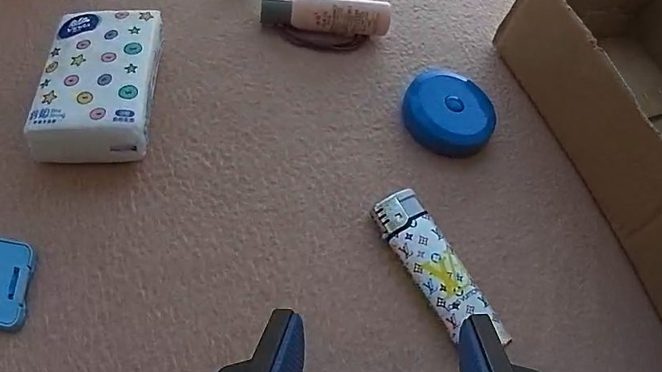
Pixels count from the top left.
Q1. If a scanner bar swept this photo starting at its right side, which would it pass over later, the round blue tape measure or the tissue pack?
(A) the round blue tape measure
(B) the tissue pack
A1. (B) the tissue pack

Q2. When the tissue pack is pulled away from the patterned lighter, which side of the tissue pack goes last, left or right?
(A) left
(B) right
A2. (B) right

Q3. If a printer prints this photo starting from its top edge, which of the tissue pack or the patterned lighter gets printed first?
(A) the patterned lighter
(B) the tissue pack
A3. (B) the tissue pack

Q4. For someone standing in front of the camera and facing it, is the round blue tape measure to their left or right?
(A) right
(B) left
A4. (B) left

